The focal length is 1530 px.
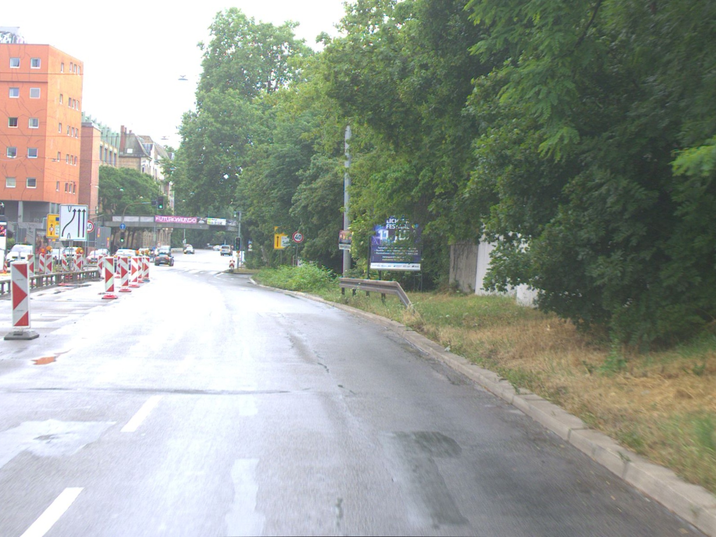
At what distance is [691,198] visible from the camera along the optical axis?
1717cm

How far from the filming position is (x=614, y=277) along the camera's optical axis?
1887 centimetres

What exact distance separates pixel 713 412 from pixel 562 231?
6.41 meters

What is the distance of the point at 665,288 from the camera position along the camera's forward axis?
18579mm

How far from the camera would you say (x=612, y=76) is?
62.3ft

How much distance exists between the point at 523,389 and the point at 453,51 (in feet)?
26.9

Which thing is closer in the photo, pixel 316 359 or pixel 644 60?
pixel 644 60

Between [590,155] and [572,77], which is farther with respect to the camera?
[590,155]

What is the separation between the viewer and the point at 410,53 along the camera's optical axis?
28627 millimetres

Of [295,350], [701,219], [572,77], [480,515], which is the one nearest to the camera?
[480,515]

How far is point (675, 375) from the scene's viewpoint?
1535cm

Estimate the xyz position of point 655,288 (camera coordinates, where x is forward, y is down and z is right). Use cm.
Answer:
(1963, 26, 380)

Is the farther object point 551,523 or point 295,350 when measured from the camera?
point 295,350

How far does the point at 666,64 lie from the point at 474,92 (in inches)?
208

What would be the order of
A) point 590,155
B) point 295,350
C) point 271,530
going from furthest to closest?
point 295,350 → point 590,155 → point 271,530

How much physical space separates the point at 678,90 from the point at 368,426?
23.5ft

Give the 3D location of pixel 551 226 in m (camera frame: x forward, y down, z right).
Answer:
(19.66, -0.54, 2.47)

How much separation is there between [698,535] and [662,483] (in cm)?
128

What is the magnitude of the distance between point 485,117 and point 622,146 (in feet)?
20.4

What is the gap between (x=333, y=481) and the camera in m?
9.90

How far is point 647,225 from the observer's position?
58.8ft

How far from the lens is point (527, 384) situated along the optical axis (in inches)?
642

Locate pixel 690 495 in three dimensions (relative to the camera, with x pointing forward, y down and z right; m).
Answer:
(9.04, 1.33, 1.95)
